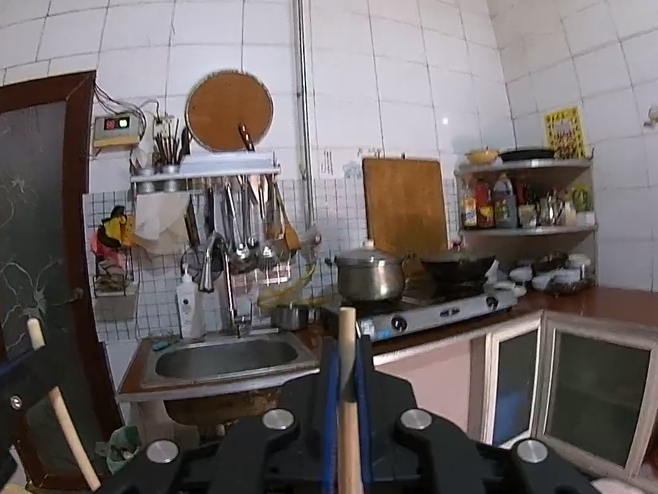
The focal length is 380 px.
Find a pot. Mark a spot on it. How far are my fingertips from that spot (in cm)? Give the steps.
Where the fingertips would meet: at (347, 352), depth ~ 12.9 cm
Pot: at (371, 275), depth ~ 127.7 cm
Ahead = object depth - fingertip depth = 127.7 - 12.9 = 114.8 cm
Right of the fingertips ~ 9.3 cm
Down from the fingertips ~ 5.6 cm
Total distance = sqrt(ahead**2 + right**2 + down**2) = sqrt(114.8**2 + 9.3**2 + 5.6**2) = 115.3 cm
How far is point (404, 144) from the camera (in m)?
1.79
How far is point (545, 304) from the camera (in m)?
1.45
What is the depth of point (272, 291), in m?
1.49
